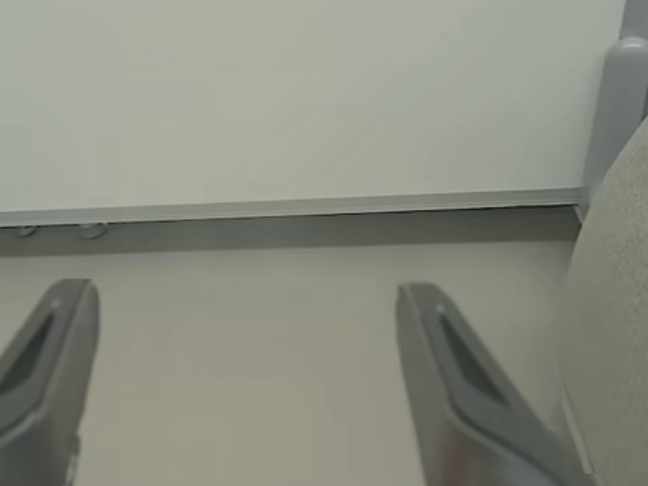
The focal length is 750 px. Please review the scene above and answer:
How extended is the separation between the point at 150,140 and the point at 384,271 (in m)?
0.297

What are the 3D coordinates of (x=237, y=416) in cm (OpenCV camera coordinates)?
(-8.1, 16.4, 69.4)

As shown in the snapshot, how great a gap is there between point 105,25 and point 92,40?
2.2cm

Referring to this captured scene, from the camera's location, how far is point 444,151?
800 mm

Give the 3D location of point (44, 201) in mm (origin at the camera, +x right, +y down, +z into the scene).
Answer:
(-325, -51, 845)

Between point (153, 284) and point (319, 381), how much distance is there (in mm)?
253

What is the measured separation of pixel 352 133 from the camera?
2.582ft

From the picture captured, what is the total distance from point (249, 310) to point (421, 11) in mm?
345

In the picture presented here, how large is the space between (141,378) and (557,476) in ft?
2.313

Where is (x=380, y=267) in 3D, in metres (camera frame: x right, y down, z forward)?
(0.063, 0.027, 0.863)

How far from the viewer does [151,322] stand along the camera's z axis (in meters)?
0.807

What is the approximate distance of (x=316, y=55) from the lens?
73.8 centimetres

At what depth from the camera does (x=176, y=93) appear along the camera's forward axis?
0.762m

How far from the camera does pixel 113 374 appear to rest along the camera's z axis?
745 millimetres

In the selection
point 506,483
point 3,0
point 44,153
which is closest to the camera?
point 506,483

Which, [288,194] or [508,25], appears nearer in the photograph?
[508,25]

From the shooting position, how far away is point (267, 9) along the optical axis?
71.1 centimetres

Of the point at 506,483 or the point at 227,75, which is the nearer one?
the point at 506,483

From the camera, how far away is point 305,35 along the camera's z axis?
72.7 centimetres

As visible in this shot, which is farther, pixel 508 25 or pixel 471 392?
pixel 508 25

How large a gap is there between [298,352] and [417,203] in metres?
0.214

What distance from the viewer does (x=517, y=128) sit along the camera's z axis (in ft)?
2.573

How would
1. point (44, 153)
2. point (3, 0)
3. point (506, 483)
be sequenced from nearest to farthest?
point (506, 483) < point (3, 0) < point (44, 153)
